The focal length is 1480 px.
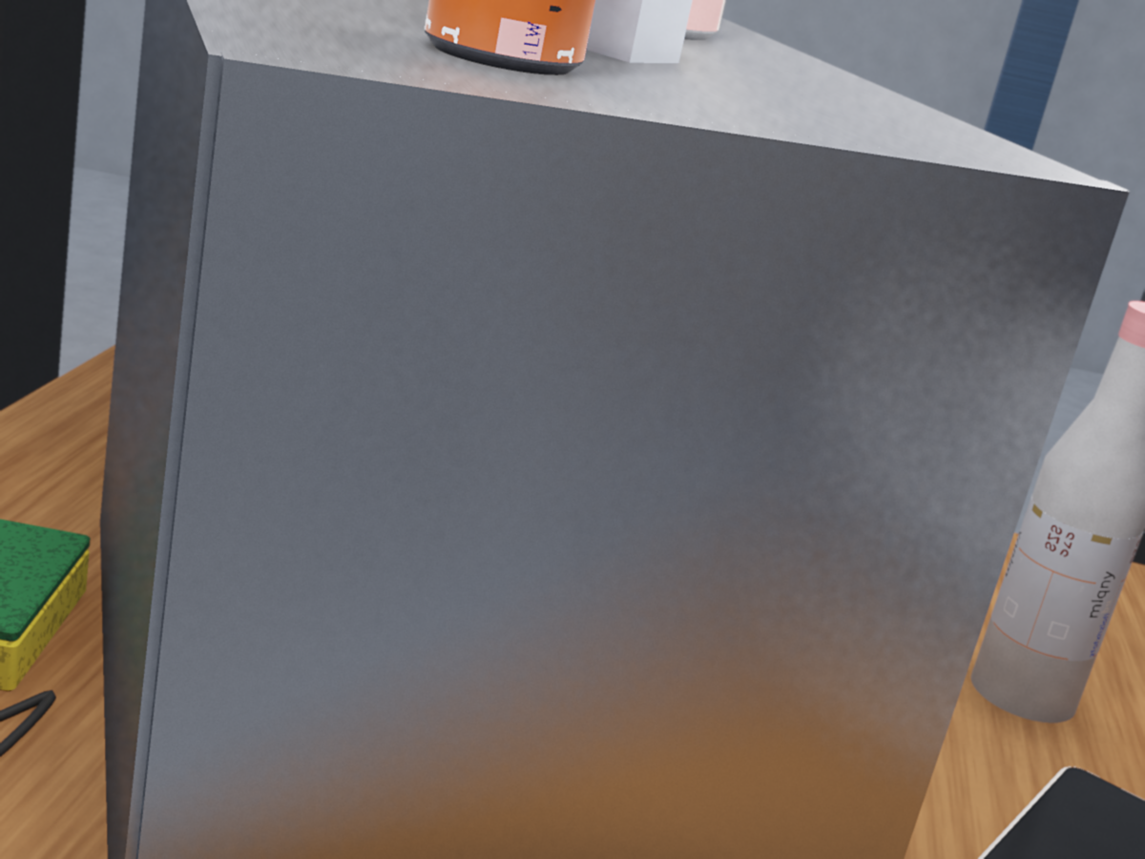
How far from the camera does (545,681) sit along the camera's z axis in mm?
499

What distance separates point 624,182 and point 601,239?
0.018 m

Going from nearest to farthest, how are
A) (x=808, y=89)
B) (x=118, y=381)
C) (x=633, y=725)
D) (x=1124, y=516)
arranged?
(x=633, y=725) → (x=808, y=89) → (x=118, y=381) → (x=1124, y=516)

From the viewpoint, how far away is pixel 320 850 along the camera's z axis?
50.0 cm

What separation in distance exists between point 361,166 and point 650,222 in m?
0.088

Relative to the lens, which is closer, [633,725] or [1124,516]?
[633,725]

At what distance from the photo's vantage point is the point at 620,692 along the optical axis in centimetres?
51.0

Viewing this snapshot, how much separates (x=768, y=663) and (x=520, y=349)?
6.19 inches

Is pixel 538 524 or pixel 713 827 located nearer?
pixel 538 524

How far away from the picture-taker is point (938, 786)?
28.93 inches

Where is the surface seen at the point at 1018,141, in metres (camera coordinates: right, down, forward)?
(0.766, -0.494, 2.539)

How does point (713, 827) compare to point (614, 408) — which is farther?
point (713, 827)

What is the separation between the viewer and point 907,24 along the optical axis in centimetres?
384.9

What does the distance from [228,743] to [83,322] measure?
2687 millimetres

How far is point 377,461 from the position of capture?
1.467 ft

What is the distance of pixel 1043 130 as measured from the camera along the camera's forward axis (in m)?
3.932

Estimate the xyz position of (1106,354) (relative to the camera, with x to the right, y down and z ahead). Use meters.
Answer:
(1.497, -0.210, 4.147)

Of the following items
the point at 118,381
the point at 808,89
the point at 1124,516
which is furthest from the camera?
the point at 1124,516

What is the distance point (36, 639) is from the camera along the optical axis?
0.676 meters

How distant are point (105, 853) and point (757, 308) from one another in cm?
33.2

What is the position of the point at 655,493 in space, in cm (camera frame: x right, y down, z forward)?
(2.7, 2.1, 48.1)

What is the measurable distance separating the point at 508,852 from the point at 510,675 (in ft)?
0.245

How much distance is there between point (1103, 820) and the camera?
0.720 meters
